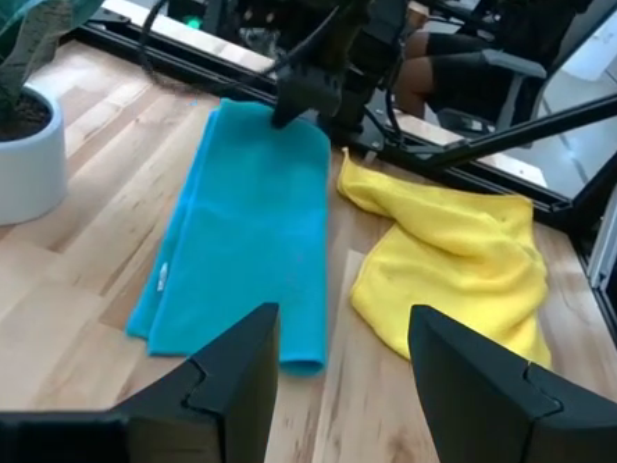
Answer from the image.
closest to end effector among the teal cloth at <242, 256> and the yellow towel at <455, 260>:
teal cloth
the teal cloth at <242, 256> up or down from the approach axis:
down
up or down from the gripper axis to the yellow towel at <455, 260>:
down
